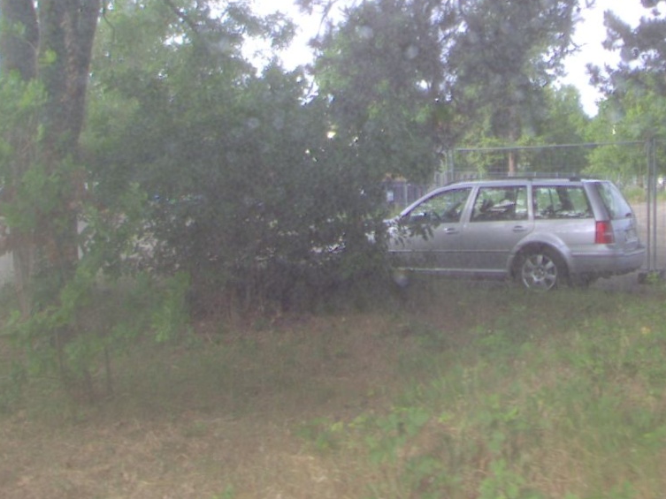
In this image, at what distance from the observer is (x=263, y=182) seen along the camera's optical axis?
803cm

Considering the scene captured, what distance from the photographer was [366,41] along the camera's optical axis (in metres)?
8.49

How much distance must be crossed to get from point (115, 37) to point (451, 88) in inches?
215

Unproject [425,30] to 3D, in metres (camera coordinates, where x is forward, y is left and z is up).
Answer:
(8.34, -0.91, 2.06)

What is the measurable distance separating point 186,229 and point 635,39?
9.03 m

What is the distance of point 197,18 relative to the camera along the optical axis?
430 inches

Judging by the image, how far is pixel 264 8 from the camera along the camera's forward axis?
37.2 ft

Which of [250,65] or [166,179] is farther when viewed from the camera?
[250,65]

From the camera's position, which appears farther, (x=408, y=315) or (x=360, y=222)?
(x=360, y=222)

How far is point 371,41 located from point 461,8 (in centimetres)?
108

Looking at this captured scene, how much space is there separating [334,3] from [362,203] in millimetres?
1985

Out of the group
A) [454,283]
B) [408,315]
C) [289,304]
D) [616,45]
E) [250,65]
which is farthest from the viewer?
[616,45]

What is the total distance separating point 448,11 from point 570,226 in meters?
3.21

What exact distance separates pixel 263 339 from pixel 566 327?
107 inches

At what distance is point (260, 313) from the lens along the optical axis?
841 centimetres

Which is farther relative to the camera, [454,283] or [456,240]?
[456,240]

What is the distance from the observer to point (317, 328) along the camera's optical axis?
813 centimetres

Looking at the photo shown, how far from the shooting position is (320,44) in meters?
7.62

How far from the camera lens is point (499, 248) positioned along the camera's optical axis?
10794 mm

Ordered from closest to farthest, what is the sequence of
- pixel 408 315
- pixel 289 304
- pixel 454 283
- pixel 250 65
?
1. pixel 408 315
2. pixel 289 304
3. pixel 454 283
4. pixel 250 65

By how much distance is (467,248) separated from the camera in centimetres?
1103

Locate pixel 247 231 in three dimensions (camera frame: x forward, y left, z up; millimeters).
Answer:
(7926, 768, 156)

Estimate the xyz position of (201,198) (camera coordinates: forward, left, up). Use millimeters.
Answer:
(8595, 1286, 488)
